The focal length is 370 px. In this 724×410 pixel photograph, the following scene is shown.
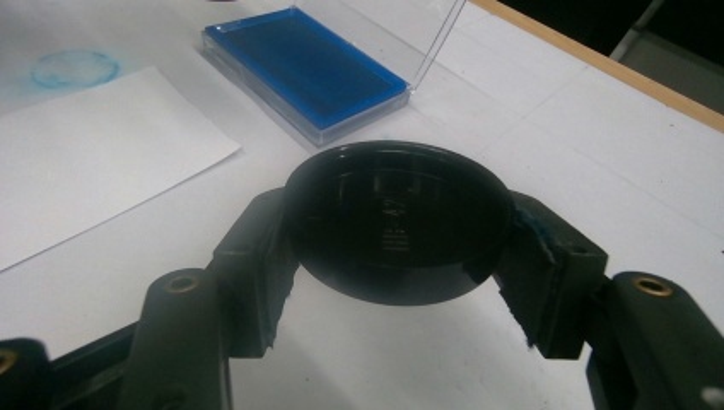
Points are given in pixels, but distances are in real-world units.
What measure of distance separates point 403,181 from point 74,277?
15.1cm

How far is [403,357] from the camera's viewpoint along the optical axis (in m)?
0.16

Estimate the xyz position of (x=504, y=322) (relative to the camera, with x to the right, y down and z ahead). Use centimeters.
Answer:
(6.9, 5.6, 17.8)

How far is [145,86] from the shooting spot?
0.24 m

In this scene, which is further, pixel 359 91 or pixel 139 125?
pixel 359 91

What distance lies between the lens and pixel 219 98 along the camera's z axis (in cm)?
24.8

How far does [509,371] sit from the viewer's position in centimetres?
16.3

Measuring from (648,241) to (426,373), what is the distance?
17.4cm

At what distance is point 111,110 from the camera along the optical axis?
0.22 meters

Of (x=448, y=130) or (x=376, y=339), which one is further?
(x=448, y=130)

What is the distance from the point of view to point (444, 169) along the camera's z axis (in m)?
0.10

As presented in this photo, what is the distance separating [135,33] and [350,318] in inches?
10.62

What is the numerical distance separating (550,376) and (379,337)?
7.8 centimetres

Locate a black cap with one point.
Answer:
(397, 222)

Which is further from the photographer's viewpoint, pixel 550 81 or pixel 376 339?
pixel 550 81

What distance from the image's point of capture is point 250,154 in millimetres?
220

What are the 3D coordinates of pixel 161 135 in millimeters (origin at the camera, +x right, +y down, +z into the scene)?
(-118, -40, 217)

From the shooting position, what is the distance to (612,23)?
4.536 feet
